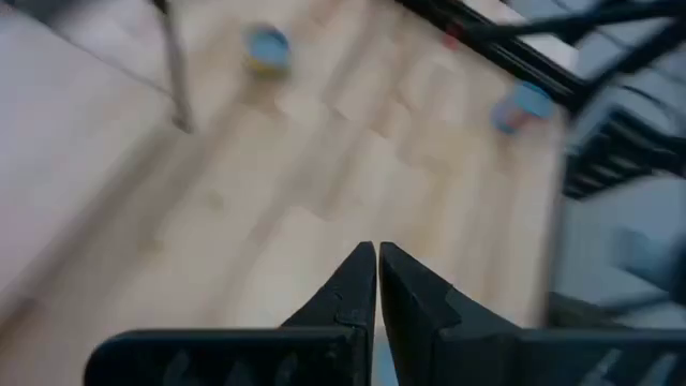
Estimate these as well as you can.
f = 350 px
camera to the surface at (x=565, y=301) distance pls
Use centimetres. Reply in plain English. From the viewpoint of this photo, the surface at (x=565, y=301) is 49.0 cm away.
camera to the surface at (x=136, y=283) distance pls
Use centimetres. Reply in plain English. From the viewpoint of this photo, the surface at (x=136, y=283) is 34.5 cm away.
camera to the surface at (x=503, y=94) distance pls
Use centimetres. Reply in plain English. From the viewpoint of this photo, the surface at (x=503, y=94) is 62.9 cm away.
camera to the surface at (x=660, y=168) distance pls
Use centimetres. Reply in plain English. From the viewpoint of this photo, the surface at (x=660, y=168) is 71.4 cm away.
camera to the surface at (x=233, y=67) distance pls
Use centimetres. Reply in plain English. From the viewpoint of this photo, the surface at (x=233, y=67) is 47.1 cm away.
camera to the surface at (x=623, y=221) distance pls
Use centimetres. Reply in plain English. From the viewpoint of this photo, the surface at (x=623, y=221) is 76.4 cm away.
